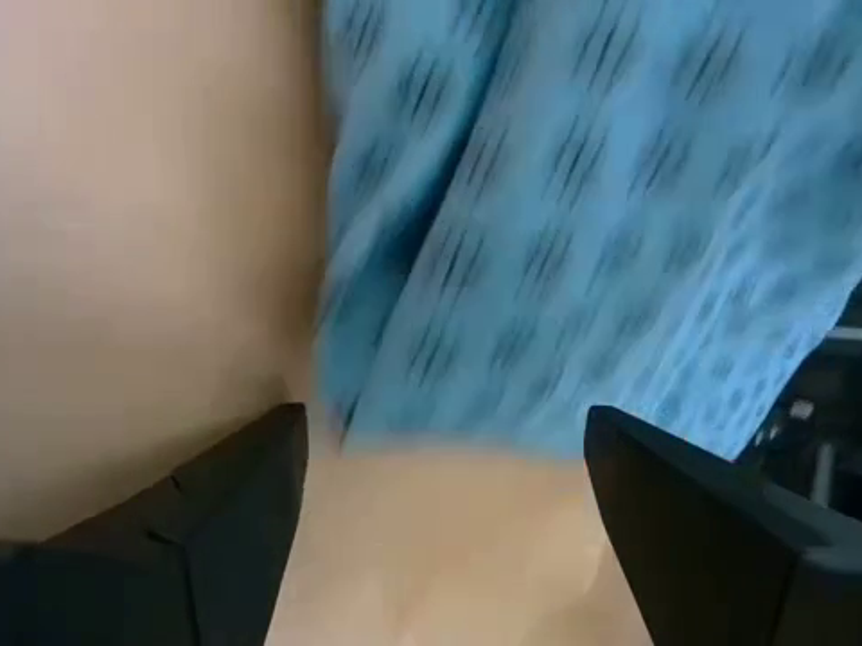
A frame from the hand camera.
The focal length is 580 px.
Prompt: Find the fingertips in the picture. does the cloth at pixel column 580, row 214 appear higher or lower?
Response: higher

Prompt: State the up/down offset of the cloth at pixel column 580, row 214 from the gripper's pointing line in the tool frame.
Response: up: 4 centimeters

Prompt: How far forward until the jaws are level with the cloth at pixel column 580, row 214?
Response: 1 centimeter

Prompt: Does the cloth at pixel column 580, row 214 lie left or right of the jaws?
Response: right

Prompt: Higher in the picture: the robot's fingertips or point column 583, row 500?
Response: the robot's fingertips

